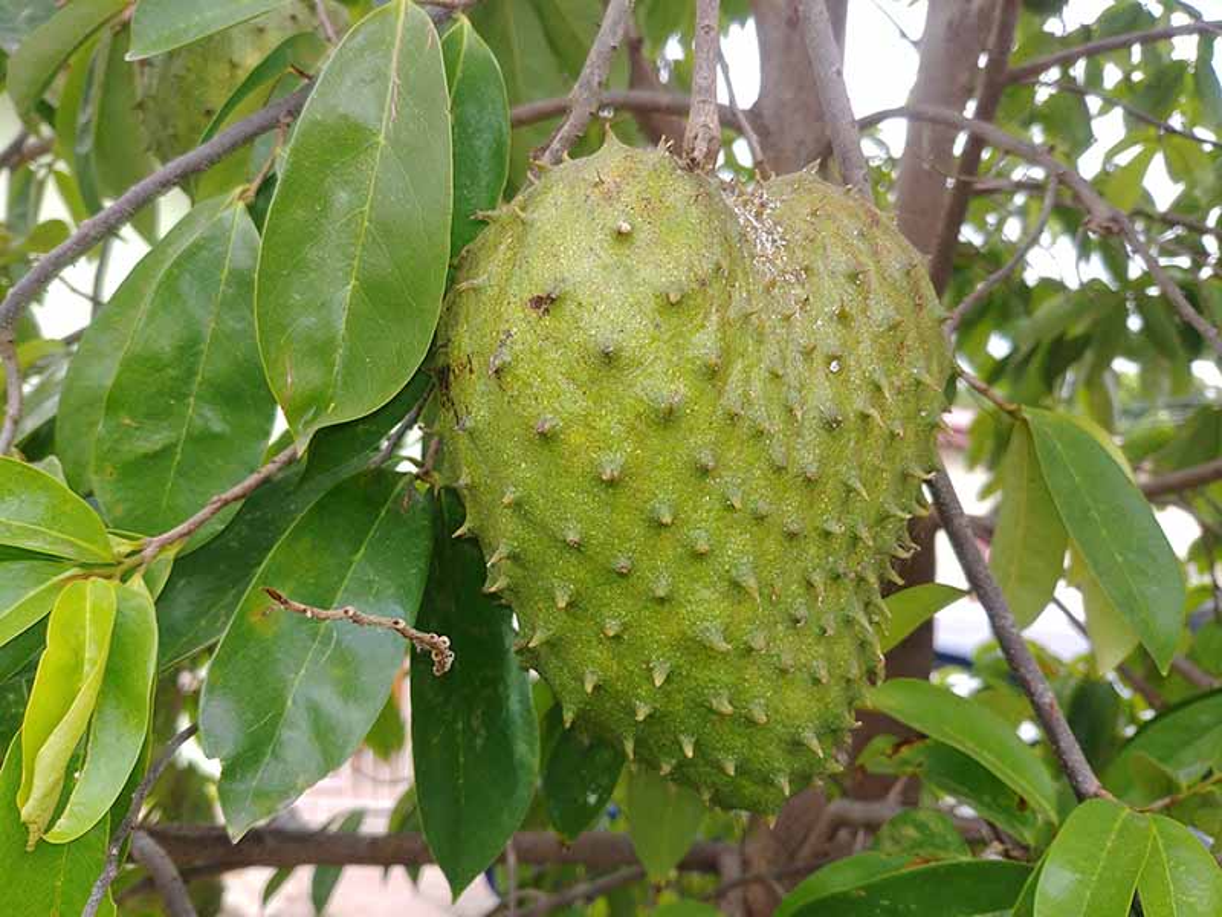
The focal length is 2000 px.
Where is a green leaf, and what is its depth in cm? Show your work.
Pixel: (469, 714)
Edge pixels: (451, 494), (475, 876)
Size in the image = √((475 - 451)² + (876 - 494)²) = 383 px
True size ≈ 13.1 cm
Depth = focal length · true size / size in the image = 2000 · 13.1 / 383 = 68.4 cm
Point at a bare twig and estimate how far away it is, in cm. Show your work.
Pixel: (375, 621)
Edge pixels: (263, 590), (452, 653)
Size in the image = √((452 - 263)² + (653 - 590)²) = 199 px
True size ≈ 5.7 cm
Depth = focal length · true size / size in the image = 2000 · 5.7 / 199 = 57.3 cm
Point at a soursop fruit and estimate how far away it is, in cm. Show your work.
Pixel: (692, 453)
Edge pixels: (656, 155), (738, 806)
Size in the image = √((738 - 656)² + (806 - 155)²) = 656 px
True size ≈ 19.5 cm
Depth = focal length · true size / size in the image = 2000 · 19.5 / 656 = 59.5 cm
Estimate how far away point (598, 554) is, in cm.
58.2
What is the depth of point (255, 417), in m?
0.634
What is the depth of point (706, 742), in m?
0.609
